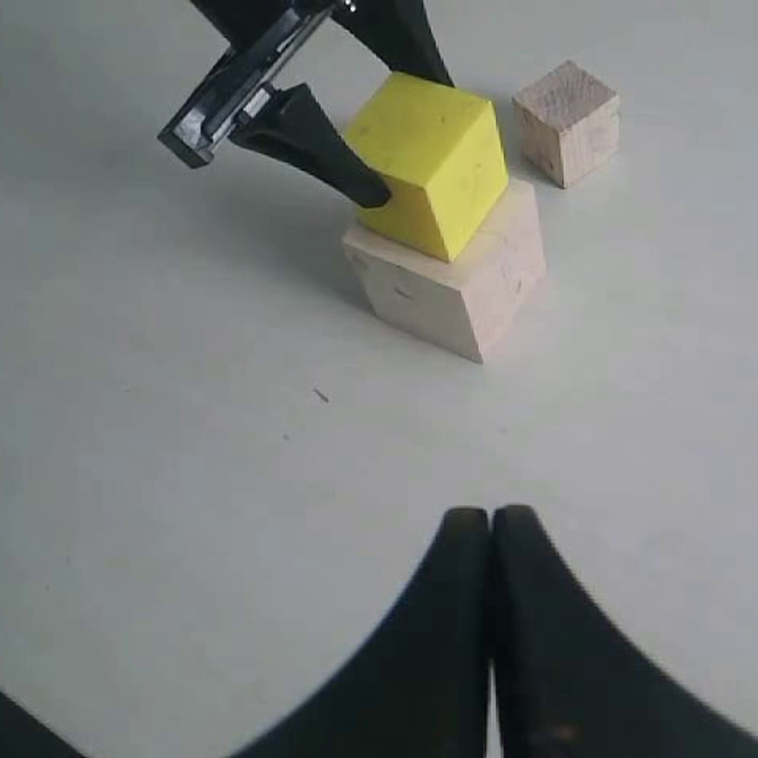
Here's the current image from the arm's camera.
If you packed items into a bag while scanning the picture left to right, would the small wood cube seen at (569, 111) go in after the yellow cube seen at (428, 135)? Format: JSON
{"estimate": "yes"}
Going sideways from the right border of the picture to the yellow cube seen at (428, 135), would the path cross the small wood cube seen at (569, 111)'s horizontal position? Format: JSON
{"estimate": "yes"}
